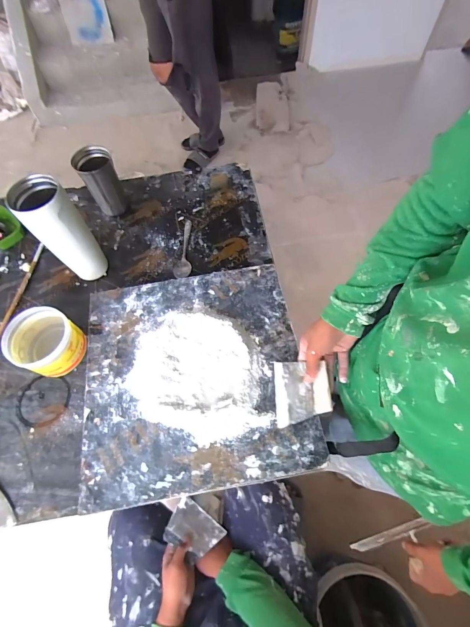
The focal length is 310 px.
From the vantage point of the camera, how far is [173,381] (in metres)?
0.553

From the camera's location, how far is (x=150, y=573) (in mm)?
721

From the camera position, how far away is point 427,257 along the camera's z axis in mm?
396

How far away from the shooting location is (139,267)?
712 millimetres

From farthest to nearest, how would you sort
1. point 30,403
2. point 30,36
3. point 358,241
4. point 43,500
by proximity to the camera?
1. point 30,36
2. point 358,241
3. point 30,403
4. point 43,500

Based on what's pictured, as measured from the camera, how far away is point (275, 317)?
2.034 ft

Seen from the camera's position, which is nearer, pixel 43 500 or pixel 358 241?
pixel 43 500

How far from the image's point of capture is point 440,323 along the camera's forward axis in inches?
12.37

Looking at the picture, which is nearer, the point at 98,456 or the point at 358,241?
the point at 98,456

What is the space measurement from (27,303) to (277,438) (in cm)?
60.5

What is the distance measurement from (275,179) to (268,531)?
1.719 meters

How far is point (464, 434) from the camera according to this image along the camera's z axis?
0.283m

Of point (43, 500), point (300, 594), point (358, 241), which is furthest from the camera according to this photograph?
point (358, 241)

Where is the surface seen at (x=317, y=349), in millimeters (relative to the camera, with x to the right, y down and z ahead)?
(127, 55, 476)

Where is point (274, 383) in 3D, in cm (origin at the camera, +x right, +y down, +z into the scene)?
(7.2, 12.8, 56.0)

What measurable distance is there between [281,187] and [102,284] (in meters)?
1.416

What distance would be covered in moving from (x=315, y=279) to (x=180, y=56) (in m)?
1.234

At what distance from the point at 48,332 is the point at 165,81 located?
1681 millimetres

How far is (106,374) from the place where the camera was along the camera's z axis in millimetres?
585

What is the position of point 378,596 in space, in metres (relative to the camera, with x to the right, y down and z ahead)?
(0.416, 0.821, 0.889)

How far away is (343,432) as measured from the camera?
656mm

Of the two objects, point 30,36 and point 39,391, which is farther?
point 30,36

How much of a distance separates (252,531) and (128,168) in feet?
6.461
